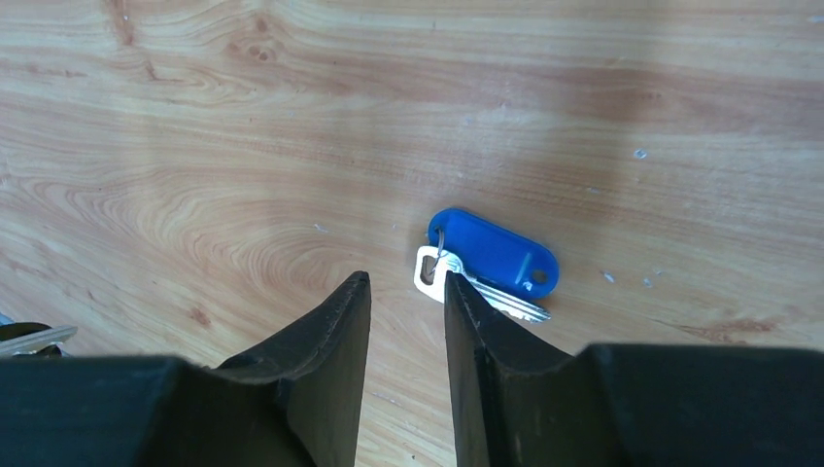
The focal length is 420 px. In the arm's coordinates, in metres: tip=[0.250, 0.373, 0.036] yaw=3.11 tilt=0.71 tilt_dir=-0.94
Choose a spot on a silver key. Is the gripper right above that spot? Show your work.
Silver key: at (429, 267)
Going straight down, the gripper lands at: (416, 261)
Offset right in the image ≈ 0.006 m
Offset up in the image ≈ -0.001 m
Image right, in the arm's axes = (cos(yaw), sin(yaw)) = (cos(3.11), sin(3.11)) = (-1.000, 0.032)
Image up, in the arm's axes = (-sin(yaw), cos(yaw)) = (-0.032, -1.000)
Move = offset right × image right + offset up × image up = 0.006 × (-1.000, 0.032) + (-0.001) × (-0.032, -1.000) = (-0.006, 0.001) m
Goal = tip + move = (0.250, 0.373) + (-0.006, 0.001) = (0.244, 0.374) m
Distance to move = √((-0.006)² + 0.001²) = 0.006 m
Lined up (within 0.02 m)? 0.006 < 0.02, so yes
